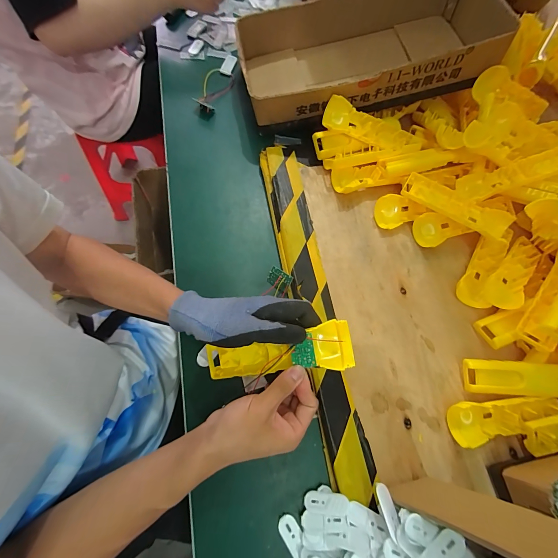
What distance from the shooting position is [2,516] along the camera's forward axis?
0.239 m

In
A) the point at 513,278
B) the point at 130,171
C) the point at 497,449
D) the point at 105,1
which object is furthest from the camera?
the point at 130,171

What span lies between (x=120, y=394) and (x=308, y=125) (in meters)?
0.511

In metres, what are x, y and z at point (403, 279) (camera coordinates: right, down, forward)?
(0.188, 0.001, 0.423)

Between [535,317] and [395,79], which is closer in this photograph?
[535,317]

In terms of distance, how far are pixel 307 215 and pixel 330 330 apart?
21.7cm

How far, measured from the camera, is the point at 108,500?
28.4 centimetres

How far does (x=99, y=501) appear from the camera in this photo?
0.936 ft

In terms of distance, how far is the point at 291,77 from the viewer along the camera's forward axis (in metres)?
0.573

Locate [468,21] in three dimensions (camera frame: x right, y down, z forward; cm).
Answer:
(35.6, -48.2, 52.7)

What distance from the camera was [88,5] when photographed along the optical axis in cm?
48.8

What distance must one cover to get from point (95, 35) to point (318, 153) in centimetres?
48.4

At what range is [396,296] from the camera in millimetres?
411

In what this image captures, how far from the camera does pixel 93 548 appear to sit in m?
0.270

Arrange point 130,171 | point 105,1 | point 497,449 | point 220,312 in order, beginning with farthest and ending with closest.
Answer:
1. point 130,171
2. point 105,1
3. point 497,449
4. point 220,312

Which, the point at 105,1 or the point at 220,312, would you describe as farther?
the point at 105,1

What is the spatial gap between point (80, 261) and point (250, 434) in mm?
289

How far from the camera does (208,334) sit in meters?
0.279

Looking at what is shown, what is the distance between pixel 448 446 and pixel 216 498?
28.1 cm

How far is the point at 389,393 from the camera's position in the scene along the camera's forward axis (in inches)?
14.15

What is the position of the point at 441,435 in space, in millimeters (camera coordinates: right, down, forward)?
(201, 194, 348)

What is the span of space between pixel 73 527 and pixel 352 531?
0.276 meters

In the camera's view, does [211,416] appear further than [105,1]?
No
